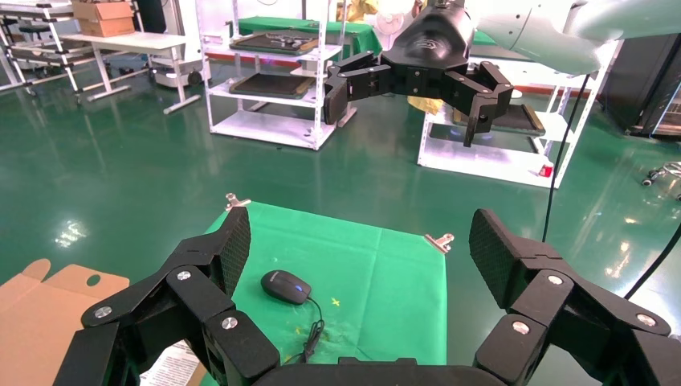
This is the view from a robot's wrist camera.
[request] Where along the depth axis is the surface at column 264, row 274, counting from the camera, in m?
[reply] approx. 0.725m
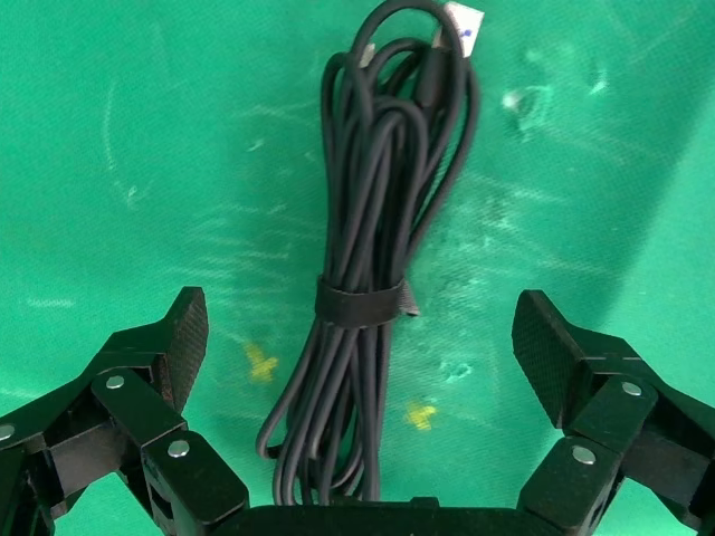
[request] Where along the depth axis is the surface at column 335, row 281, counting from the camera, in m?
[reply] approx. 0.152m
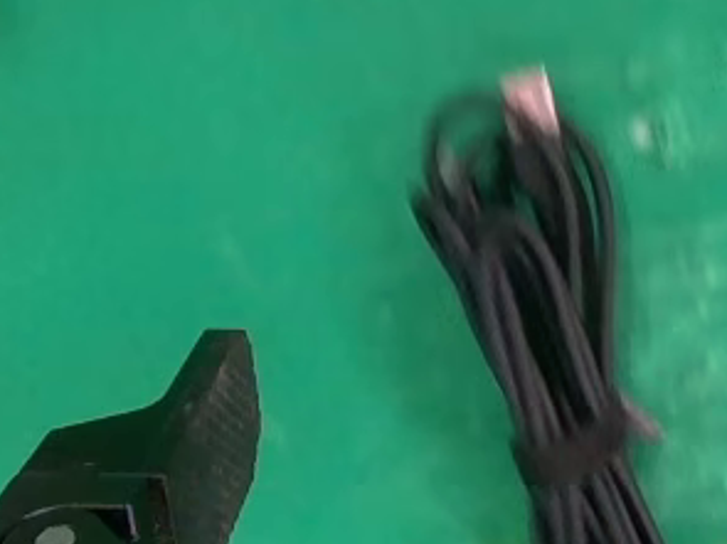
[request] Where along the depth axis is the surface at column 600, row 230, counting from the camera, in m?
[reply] approx. 0.260m
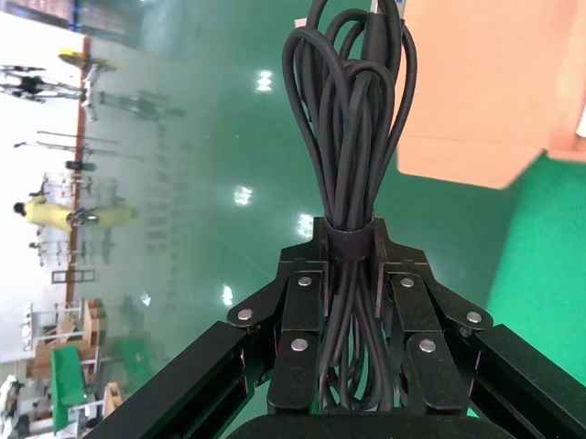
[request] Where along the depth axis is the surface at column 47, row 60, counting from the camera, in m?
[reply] approx. 5.210m
